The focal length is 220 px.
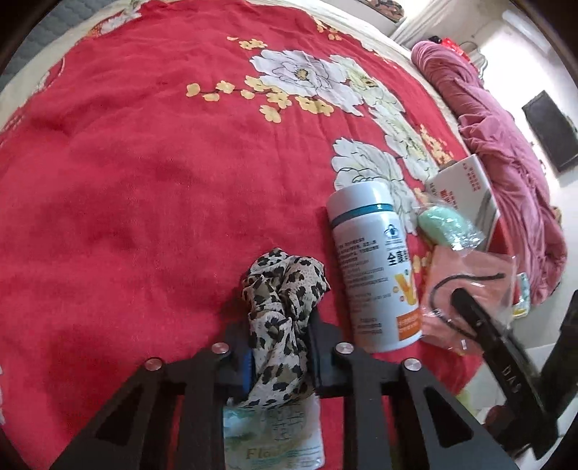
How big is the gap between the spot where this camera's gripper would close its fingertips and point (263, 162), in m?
0.098

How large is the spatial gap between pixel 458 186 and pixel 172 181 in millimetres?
282

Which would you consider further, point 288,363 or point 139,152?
point 139,152

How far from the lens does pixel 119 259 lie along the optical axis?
0.097 meters

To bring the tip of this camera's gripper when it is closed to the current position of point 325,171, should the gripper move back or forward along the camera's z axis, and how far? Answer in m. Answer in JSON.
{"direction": "forward", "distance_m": 0.040}

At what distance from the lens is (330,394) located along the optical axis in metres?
0.066

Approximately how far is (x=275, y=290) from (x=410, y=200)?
0.594 feet

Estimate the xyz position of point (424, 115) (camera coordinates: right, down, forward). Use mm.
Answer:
(314, -296, 365)

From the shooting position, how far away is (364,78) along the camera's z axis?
29.3 cm

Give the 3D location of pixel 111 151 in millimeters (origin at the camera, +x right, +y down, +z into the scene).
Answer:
(-118, -65, 107)

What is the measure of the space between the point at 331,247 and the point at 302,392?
96 millimetres

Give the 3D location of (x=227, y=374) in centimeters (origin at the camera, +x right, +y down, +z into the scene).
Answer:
(-2.1, 4.5, 6.9)

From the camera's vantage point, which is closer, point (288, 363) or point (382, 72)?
point (288, 363)

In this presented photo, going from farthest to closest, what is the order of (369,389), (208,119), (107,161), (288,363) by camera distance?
(208,119) → (107,161) → (288,363) → (369,389)

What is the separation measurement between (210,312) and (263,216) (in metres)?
0.066

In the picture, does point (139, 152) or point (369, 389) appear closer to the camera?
point (369, 389)

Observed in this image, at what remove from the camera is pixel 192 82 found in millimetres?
153

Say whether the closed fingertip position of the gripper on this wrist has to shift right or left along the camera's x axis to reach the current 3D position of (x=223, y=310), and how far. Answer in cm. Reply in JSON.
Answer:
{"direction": "left", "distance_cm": 3.3}

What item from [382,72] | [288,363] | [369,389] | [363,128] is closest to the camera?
[369,389]

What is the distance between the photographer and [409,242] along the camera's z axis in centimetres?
18.6

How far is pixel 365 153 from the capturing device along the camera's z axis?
20.0 cm

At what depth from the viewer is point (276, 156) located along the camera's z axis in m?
0.157

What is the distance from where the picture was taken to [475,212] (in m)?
0.176

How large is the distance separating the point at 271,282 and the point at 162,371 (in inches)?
2.58

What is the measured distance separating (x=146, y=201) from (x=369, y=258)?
13.5 cm

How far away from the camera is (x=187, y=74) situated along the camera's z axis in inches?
6.09

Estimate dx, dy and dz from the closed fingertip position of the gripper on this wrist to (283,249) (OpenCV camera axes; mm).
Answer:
(-1, -34, 6)
